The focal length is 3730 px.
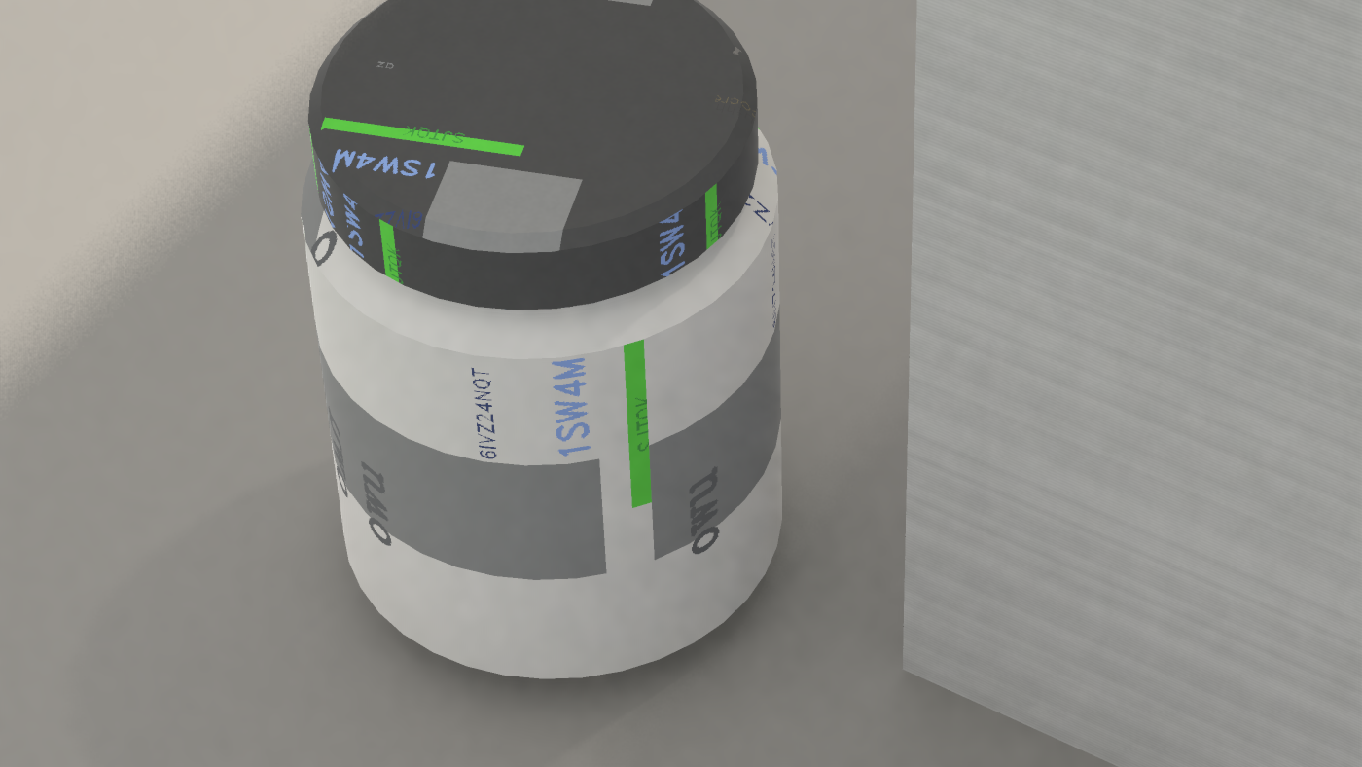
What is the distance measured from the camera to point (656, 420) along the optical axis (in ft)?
1.80

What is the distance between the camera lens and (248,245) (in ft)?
2.18

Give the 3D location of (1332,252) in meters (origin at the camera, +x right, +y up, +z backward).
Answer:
(0.084, 0.017, -0.481)

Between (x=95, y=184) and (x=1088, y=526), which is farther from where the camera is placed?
(x=95, y=184)

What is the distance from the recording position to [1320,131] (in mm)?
469

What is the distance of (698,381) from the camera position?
1.799 feet

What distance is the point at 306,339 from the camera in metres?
0.65

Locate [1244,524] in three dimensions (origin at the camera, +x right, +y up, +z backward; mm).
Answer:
(79, -20, -523)

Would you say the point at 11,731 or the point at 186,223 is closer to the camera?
the point at 11,731

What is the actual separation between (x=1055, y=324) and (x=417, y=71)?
10.2 cm

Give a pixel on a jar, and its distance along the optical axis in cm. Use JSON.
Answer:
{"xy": [548, 325], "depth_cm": 53.3}

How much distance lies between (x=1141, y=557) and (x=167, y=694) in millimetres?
158

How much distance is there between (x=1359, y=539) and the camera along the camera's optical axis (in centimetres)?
51.2

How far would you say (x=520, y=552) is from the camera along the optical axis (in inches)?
22.12

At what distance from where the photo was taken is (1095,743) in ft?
1.88

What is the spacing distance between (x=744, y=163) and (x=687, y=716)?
0.313 ft

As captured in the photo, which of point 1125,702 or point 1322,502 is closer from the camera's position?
point 1322,502

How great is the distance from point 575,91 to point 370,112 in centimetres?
3.0
